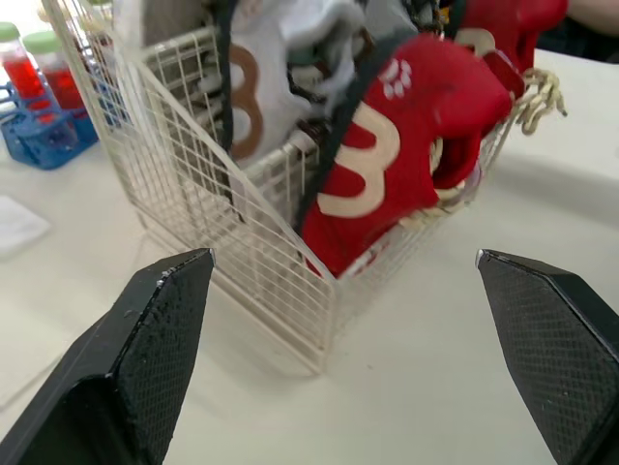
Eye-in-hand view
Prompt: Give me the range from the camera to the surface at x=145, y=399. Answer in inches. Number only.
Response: 2.5

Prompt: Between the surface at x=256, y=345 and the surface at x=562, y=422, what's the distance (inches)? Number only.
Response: 9.0

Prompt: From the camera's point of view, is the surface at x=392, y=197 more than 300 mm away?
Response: No.

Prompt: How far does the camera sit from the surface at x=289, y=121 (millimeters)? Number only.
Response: 202

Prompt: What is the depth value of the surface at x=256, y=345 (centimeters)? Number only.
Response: 27.4

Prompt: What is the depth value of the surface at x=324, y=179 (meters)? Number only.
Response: 0.191

